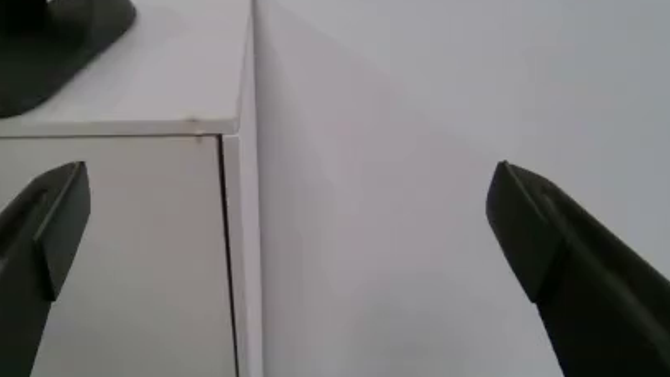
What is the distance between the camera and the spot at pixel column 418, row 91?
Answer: ~792 millimeters.
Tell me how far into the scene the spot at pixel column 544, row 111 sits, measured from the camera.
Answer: ~848 millimeters.
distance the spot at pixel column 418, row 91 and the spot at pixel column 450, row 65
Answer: ~53 millimeters.
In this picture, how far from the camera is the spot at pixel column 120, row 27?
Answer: ~495 millimeters.
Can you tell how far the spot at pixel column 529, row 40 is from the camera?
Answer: ~773 millimeters.
